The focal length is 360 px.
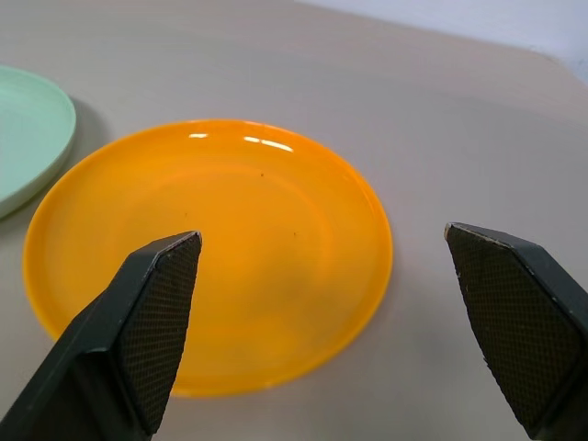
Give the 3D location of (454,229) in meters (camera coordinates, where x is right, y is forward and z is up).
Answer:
(0.045, 0.097, -0.002)

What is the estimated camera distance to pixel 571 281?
2.62 inches

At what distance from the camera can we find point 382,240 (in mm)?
217

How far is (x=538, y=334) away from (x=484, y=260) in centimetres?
2.1

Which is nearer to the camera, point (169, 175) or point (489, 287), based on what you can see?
point (489, 287)

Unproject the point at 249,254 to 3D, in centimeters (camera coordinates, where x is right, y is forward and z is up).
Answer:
(-2.3, 21.3, -2.0)

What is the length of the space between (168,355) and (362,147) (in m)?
0.264

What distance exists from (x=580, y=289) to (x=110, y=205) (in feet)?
0.744

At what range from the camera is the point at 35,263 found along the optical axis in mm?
177

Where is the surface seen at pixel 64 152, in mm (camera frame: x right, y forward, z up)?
(-149, 238, 45)

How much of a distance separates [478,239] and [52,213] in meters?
0.210

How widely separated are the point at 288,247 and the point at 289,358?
73 millimetres

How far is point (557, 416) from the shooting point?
0.063 meters

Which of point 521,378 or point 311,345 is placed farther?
point 311,345

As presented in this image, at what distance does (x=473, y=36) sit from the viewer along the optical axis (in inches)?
21.68

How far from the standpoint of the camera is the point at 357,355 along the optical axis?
0.176m

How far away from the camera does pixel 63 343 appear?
58mm

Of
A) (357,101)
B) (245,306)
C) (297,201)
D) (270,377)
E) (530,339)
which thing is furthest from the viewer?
(357,101)

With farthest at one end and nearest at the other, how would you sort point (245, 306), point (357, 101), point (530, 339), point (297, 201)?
point (357, 101) → point (297, 201) → point (245, 306) → point (530, 339)

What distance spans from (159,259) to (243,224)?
0.154 m

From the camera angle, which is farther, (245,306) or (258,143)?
(258,143)

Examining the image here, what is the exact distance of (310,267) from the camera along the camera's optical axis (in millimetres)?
210

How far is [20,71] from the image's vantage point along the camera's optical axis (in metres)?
0.291
